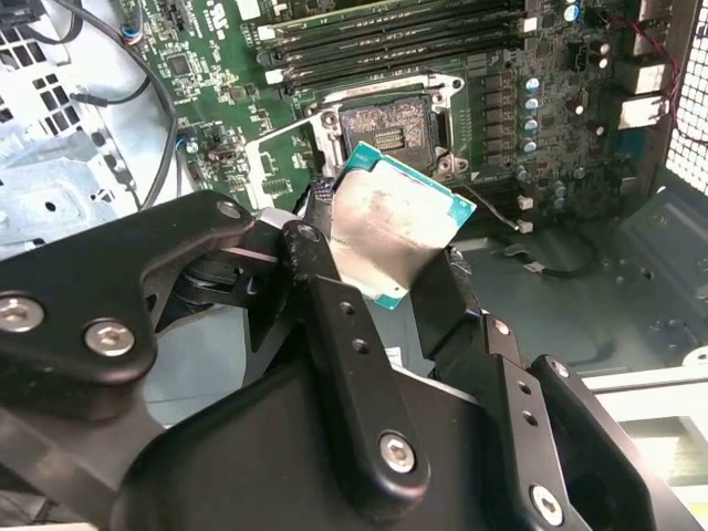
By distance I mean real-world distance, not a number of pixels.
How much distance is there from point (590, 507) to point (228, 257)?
0.307ft

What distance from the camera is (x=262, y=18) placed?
257 millimetres

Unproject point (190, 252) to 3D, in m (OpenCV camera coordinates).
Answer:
(-0.032, -0.002, 0.088)

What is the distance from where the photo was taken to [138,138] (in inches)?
12.39

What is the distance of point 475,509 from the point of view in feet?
0.223

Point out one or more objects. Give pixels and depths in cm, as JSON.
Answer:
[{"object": "cpu", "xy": [393, 237], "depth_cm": 14.0}, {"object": "socket", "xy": [393, 132], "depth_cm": 29.1}]

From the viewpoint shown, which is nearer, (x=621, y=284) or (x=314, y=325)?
(x=314, y=325)

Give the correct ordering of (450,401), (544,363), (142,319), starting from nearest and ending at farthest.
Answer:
(142,319), (450,401), (544,363)

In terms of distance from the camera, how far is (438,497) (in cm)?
6.7

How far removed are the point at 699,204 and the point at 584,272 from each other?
74mm

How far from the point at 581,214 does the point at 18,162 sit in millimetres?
363

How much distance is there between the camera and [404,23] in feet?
0.838

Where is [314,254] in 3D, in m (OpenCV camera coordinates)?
(-0.009, -0.002, 0.105)

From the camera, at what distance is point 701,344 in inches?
8.09

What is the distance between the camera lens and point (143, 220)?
0.280ft

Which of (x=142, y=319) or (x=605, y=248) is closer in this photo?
(x=142, y=319)

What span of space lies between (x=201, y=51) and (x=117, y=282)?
0.246 meters

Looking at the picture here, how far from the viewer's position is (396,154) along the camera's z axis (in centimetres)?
30.0
